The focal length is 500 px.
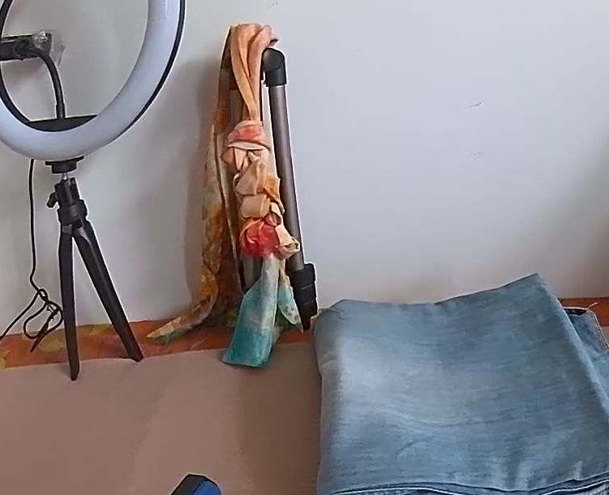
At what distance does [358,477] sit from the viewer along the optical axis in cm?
28.3

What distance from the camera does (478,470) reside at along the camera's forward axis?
11.26 inches

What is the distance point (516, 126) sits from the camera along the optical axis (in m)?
0.51

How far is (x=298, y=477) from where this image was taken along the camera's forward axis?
0.35 m

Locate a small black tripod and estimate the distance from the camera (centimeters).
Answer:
(71, 206), 47.6 centimeters

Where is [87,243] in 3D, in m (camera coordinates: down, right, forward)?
(-0.012, -0.226, 0.487)

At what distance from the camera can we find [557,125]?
50.5 centimetres

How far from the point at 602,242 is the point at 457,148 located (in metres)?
0.23

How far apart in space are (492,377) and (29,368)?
522 millimetres

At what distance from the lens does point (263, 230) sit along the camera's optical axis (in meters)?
0.45

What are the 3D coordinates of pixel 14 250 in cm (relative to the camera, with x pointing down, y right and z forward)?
(-1.5, -39.1, 59.0)

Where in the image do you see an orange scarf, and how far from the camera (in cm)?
[257, 187], 43.7 cm

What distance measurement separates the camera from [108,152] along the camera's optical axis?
0.54m

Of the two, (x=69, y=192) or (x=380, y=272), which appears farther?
(x=380, y=272)

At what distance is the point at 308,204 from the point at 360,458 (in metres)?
0.32

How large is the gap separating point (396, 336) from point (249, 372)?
0.15 meters

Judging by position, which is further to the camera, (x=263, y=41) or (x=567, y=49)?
(x=567, y=49)

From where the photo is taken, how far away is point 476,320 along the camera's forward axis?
436mm

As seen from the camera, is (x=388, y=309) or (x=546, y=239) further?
(x=546, y=239)
